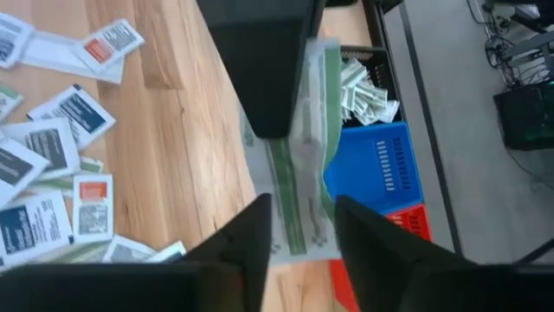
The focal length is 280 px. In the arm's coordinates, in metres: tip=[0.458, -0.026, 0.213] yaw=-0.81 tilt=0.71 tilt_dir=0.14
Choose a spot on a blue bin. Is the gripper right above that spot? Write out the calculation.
Blue bin: pixel (372, 174)
Where the gripper would land: (304, 204)
Offset right in the picture ≈ 0.258 m
Offset up in the picture ≈ 0.054 m
Picture right, in the arm's axes = (cos(yaw), sin(yaw)) = (cos(-0.81), sin(-0.81)) = (0.689, -0.724)
Picture up, in the arm's axes = (-sin(yaw), cos(yaw)) = (0.724, 0.689)
Move = offset right * picture right + offset up * picture up = 0.258 * (0.689, -0.724) + 0.054 * (0.724, 0.689) = (0.217, -0.150) m
Target = tip + move = (0.458, -0.026) + (0.217, -0.150) = (0.675, -0.176) m
Distance to move = sqrt(0.217^2 + (-0.150)^2) = 0.264 m
Lined up (within 0.02 m)? 0.264 >= 0.02, so no
